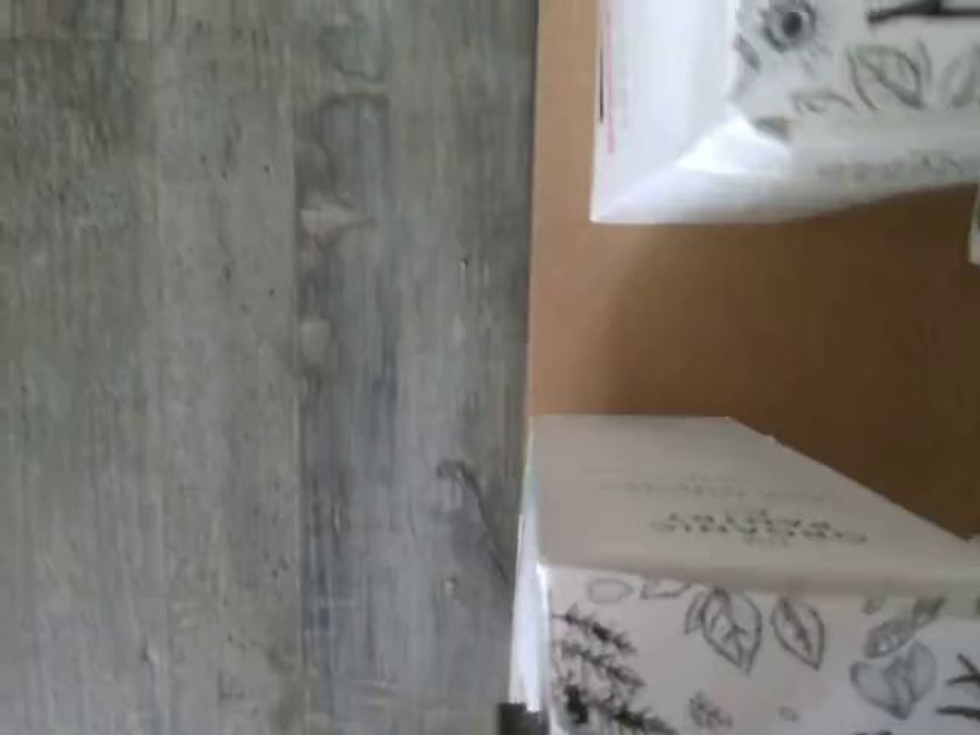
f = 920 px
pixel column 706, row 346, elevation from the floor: 0.073 metres
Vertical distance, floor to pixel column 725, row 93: 0.249 metres
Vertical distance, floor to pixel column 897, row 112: 0.258 metres
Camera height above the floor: 0.382 metres
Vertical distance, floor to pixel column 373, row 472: 0.000 metres
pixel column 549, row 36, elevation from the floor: 0.068 metres
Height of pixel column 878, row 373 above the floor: 0.077 metres
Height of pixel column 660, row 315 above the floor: 0.072 metres
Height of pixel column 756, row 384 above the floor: 0.074 metres
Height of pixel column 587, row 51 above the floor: 0.071 metres
